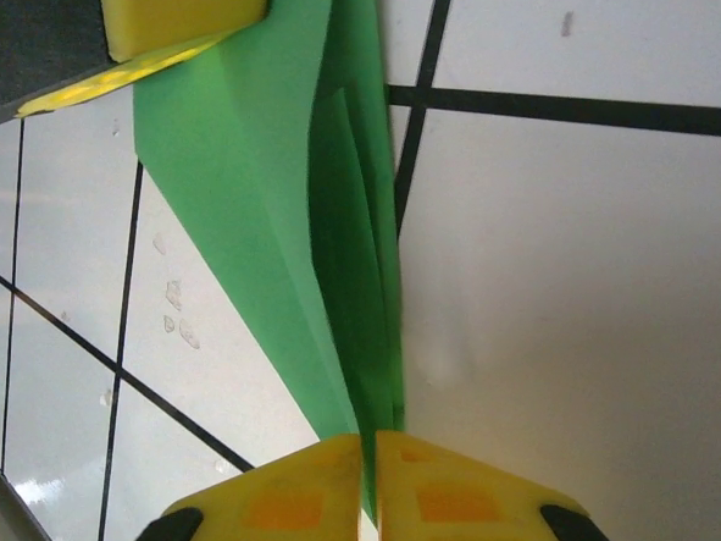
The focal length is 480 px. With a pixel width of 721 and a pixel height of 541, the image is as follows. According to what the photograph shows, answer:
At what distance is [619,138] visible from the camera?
7.6 cm

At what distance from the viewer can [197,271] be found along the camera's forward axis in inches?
5.55

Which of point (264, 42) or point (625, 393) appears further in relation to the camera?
point (264, 42)

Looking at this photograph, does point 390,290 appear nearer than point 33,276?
Yes

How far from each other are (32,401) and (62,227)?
87 millimetres

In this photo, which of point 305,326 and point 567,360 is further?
point 305,326

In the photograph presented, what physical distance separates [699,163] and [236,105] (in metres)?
0.10

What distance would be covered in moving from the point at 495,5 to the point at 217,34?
0.06 meters

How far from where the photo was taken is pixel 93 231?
0.18 m

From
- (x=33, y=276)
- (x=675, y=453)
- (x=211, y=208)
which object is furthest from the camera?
(x=33, y=276)

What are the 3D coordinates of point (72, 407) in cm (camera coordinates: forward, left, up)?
(19.3, 11.7, -5.6)

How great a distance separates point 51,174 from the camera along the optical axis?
7.73 inches

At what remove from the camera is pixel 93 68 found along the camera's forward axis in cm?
9.3

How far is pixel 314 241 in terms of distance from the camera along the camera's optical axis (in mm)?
106

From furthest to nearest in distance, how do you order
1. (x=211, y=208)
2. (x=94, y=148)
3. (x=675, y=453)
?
(x=94, y=148) → (x=211, y=208) → (x=675, y=453)

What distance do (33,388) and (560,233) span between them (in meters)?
0.24

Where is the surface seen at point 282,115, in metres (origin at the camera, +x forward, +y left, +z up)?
(0.109, 0.018, 0.035)

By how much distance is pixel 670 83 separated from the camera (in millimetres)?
72

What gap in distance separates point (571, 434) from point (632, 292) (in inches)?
1.02

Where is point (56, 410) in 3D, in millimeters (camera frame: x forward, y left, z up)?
(202, 130, -60)

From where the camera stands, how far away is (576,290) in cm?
8.0

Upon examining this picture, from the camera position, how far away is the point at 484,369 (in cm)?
9.0

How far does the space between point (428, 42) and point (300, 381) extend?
0.08m
